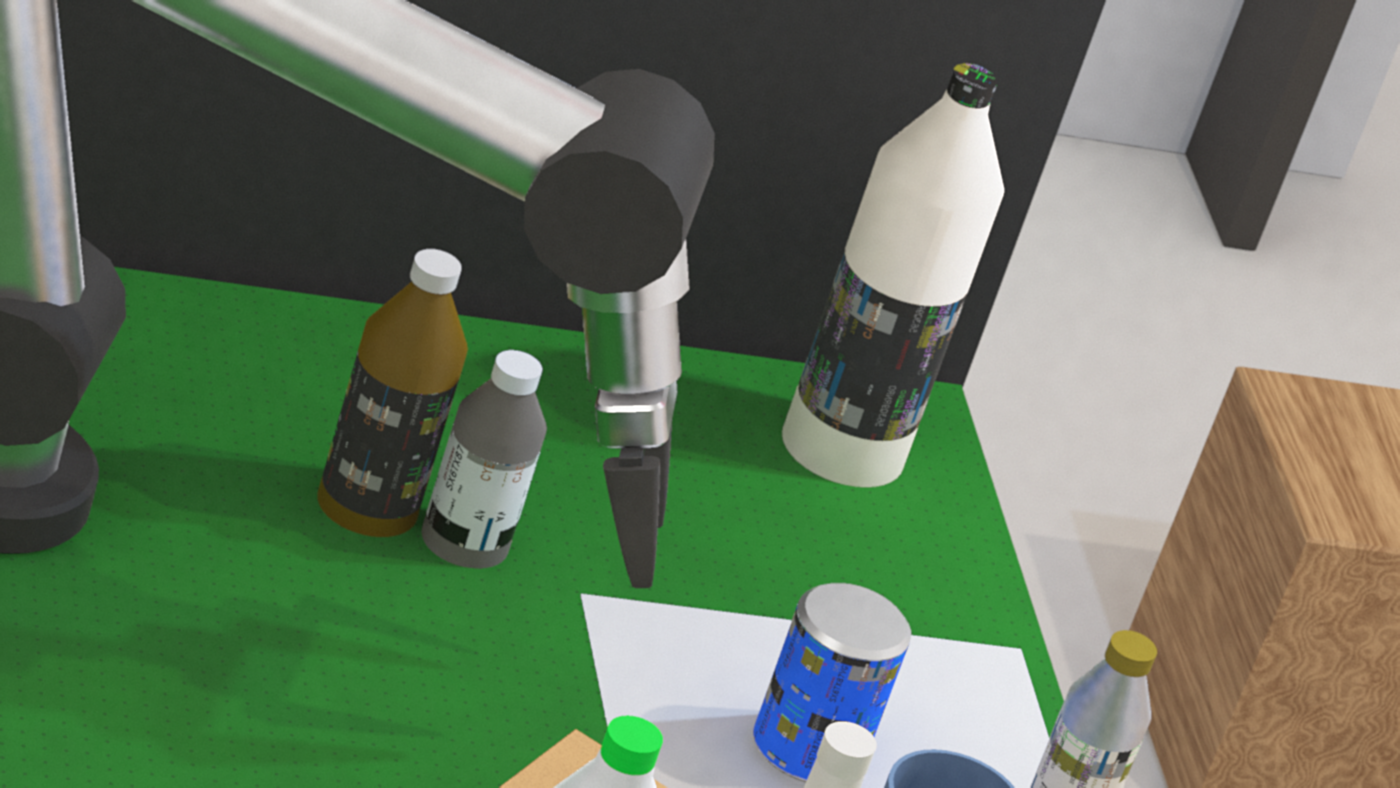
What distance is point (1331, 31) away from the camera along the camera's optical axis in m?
5.453

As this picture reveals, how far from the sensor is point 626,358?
2941 millimetres

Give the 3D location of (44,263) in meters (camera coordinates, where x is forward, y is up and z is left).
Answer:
(2.965, 0.079, 0.397)

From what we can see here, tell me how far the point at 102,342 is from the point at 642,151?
38.6 centimetres

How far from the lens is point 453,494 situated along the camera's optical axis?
10.320ft

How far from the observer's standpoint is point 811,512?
3328 millimetres

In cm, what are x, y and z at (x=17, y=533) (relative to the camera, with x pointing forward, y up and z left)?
(303.8, -8.7, 42.4)

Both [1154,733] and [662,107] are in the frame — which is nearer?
[662,107]

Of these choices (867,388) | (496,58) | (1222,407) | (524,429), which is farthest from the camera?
(1222,407)

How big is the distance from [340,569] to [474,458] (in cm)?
11.2

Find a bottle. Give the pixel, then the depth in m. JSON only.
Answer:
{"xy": [899, 290], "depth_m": 3.278}

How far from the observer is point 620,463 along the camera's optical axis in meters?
2.942

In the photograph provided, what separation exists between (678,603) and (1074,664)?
1.709m

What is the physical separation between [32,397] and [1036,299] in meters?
2.547

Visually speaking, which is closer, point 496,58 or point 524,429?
point 496,58

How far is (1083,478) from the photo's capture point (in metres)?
5.140

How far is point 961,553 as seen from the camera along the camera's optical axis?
3337 millimetres

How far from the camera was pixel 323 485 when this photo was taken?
3176 mm
